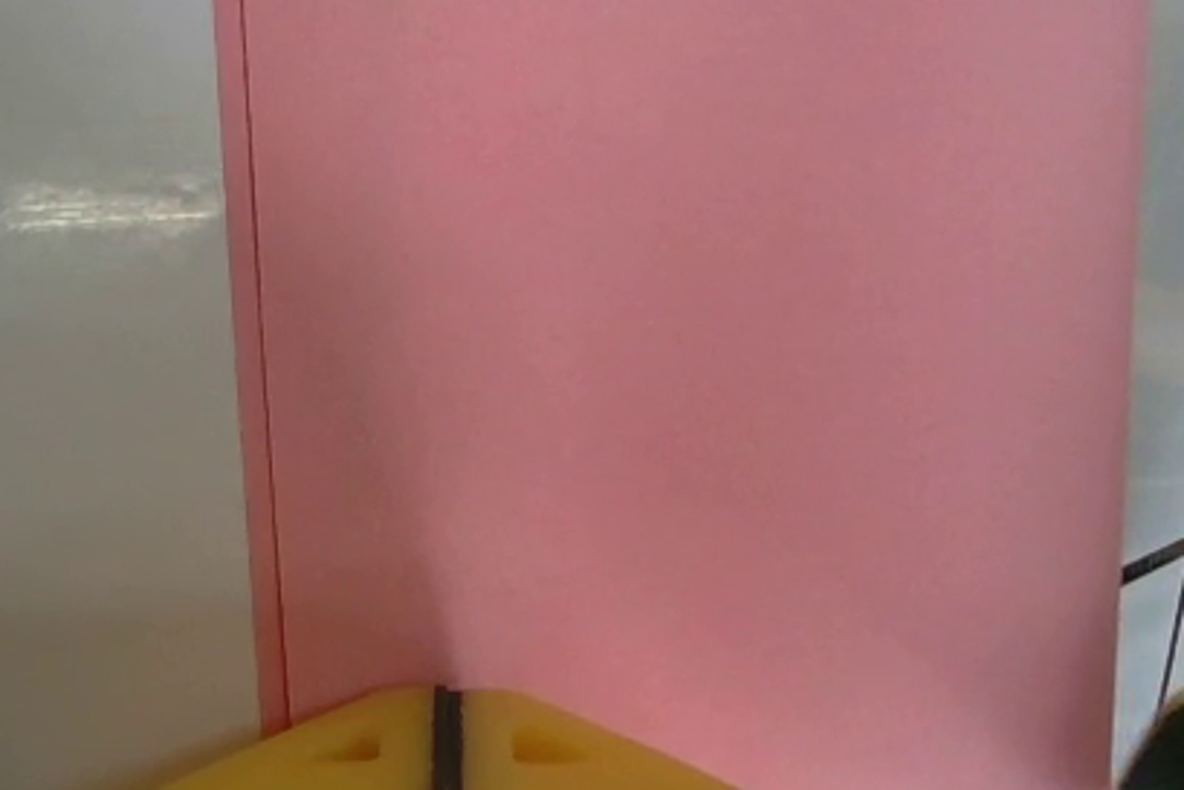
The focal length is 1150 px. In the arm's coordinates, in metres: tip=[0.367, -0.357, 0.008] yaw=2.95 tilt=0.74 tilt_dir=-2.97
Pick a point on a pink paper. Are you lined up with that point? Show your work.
Pink paper: pixel (681, 279)
Going straight down, the gripper lands at: (430, 734)
Error right in the picture ≈ 0.027 m
Error up in the picture ≈ 0.036 m
Picture right, in the arm's axes = (cos(yaw), sin(yaw)) = (cos(2.95), sin(2.95)) = (-0.982, 0.190)
Picture up, in the arm's axes = (-sin(yaw), cos(yaw)) = (-0.190, -0.982)
Move = error right · picture right + error up · picture up = 0.027 · (-0.982, 0.190) + 0.036 · (-0.190, -0.982) = (-0.033, -0.030) m
Target = tip + move = (0.367, -0.357) + (-0.033, -0.030) = (0.334, -0.387) m
Length of the move = √((-0.033)² + (-0.030)²) = 0.045 m
Lined up (within 0.02 m)? 0.045 ≥ 0.02, so no
